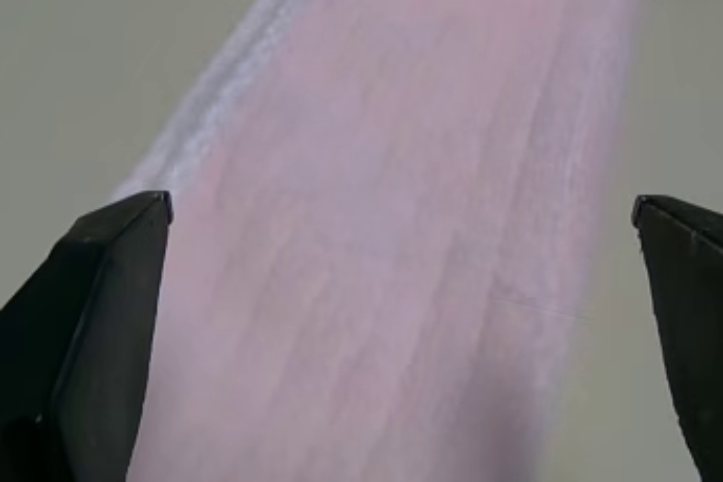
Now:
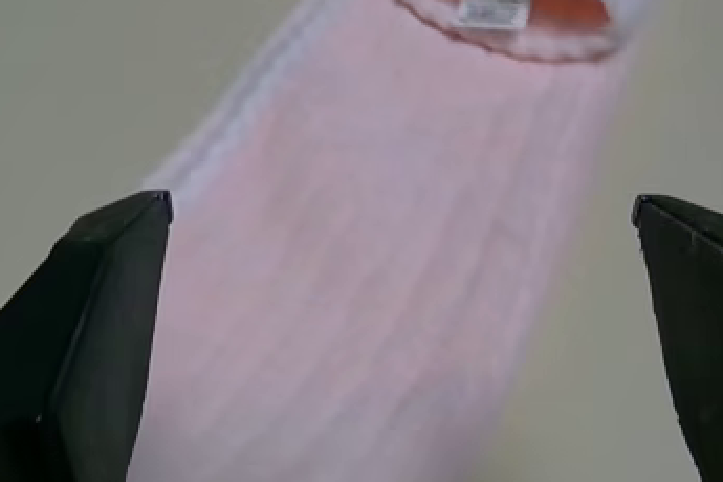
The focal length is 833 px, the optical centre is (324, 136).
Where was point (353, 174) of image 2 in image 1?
[323, 222]
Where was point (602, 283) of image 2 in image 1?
[629, 339]
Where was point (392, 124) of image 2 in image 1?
[366, 156]
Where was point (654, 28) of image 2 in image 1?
[651, 23]
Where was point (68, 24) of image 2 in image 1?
out of view
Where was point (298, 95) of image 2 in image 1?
[252, 125]
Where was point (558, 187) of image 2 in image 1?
[566, 222]
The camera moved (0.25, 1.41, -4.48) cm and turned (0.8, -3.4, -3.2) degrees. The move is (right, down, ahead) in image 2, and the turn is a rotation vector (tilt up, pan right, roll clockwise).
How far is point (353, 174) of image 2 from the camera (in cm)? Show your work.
In image 1: (323, 222)
Lens distortion: small
Corrected for the turn = (323, 222) rotated by (-0.8, 3.4, 3.2) degrees = (367, 235)
Disparity in y = 235 - 174 = 61 px
Pixels from centre = 235 - 136 = 99 px
Depth = (focal length × move down - pixels from centre × move ahead) / disparity = (833 × 1.41 - 99 × (-4.48)) / 61 = (1174.53 - (-443.52)) / 61 = 1618.05 / 61 = 26.5 cm
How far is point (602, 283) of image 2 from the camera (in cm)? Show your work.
In image 1: (629, 339)
Lens distortion: small
Corrected for the turn = (629, 339) rotated by (-0.8, 3.4, 3.2) degrees = (675, 375)
Disparity in y = 375 - 283 = 92 px
Pixels from centre = 375 - 136 = 239 px
Depth = (focal length × move down - pixels from centre × move ahead) / disparity = (833 × 1.41 - 239 × (-4.48)) / 92 = (1174.53 - (-1070.72)) / 92 = 2245.25 / 92 = 24.4 cm
